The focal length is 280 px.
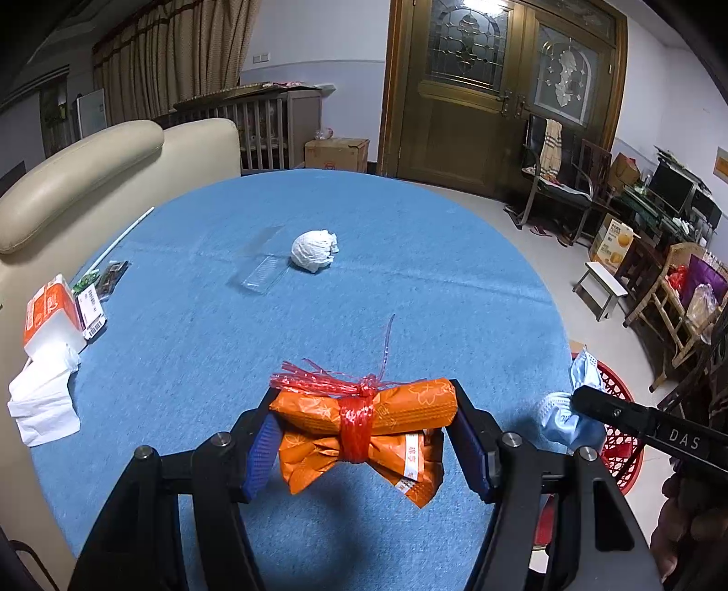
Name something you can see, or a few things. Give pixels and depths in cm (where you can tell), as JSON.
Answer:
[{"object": "clear plastic tray", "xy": [266, 273]}, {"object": "stool", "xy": [607, 279]}, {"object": "crumpled white paper ball", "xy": [314, 250], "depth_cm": 34.3}, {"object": "blue table", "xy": [364, 255], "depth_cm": 39.6}, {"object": "cream sofa", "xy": [89, 168]}, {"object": "white straw", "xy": [121, 236]}]

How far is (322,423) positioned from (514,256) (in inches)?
17.93

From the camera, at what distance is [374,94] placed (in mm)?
2008

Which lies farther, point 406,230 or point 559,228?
point 559,228

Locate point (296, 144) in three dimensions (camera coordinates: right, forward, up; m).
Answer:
(-0.513, 1.908, 1.176)

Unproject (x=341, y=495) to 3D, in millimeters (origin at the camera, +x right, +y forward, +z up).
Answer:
(-17, 167, -145)

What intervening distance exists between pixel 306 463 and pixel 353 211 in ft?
1.547

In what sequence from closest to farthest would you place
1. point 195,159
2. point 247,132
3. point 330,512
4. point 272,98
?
1. point 330,512
2. point 195,159
3. point 272,98
4. point 247,132

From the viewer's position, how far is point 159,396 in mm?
207

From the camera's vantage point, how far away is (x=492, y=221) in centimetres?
200.1

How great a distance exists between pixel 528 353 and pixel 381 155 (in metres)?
2.504

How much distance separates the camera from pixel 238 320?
0.290 meters

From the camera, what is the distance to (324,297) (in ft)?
1.066

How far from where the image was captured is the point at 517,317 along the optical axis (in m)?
0.319

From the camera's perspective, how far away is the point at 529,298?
34.9cm

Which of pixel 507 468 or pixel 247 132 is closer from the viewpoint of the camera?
pixel 507 468

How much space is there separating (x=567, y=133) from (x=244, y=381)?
9.394ft

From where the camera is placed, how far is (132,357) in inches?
9.24
